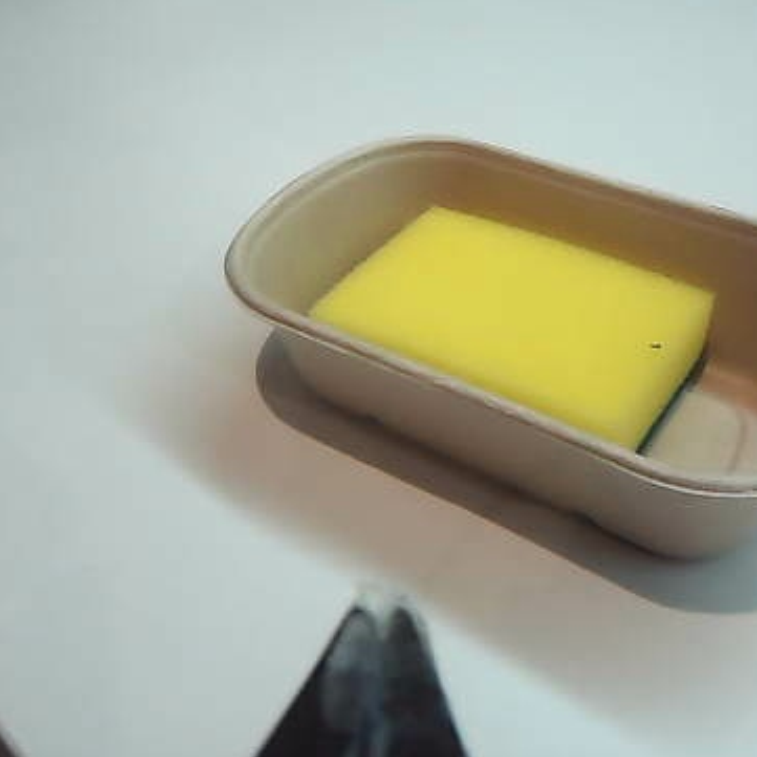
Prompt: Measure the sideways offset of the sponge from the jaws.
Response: Right 40 mm

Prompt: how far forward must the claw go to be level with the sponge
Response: Roughly 155 mm

